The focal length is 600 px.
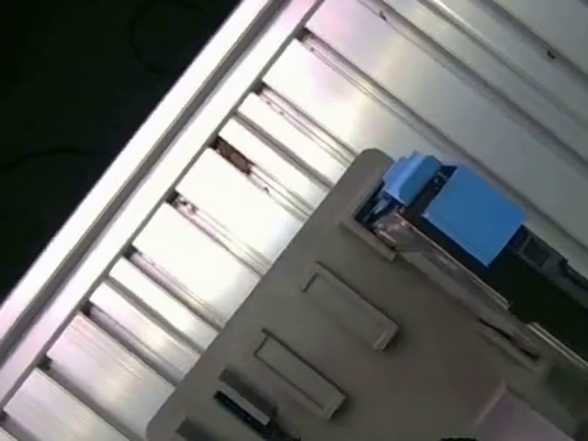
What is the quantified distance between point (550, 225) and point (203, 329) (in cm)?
20.7

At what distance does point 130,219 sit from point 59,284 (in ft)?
0.19

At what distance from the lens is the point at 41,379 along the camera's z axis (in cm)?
34.8

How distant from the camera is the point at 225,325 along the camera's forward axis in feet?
1.13

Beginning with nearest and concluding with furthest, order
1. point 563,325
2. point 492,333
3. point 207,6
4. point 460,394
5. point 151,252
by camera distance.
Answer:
point 563,325
point 492,333
point 460,394
point 151,252
point 207,6

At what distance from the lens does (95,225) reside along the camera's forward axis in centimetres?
35.0

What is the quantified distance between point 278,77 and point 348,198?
0.08 meters

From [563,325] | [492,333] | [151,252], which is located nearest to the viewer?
[563,325]

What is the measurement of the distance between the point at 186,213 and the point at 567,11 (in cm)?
25.0

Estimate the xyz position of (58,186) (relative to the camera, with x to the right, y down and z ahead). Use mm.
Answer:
(-451, -65, 1182)

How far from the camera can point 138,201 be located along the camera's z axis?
0.35 m

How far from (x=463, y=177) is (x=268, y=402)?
0.20m

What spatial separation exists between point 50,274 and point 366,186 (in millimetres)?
186

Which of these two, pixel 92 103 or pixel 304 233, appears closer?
pixel 304 233

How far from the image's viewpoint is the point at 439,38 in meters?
0.34

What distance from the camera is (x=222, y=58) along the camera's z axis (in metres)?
0.35

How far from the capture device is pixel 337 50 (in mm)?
347

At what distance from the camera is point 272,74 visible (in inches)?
13.68

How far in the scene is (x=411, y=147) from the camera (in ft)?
1.12

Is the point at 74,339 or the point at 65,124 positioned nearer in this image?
the point at 74,339

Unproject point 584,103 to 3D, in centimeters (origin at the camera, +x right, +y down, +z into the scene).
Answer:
(16.7, -6.8, 33.6)

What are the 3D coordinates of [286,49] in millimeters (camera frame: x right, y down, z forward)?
(-4, -98, 348)

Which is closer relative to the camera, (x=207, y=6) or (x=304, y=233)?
(x=304, y=233)
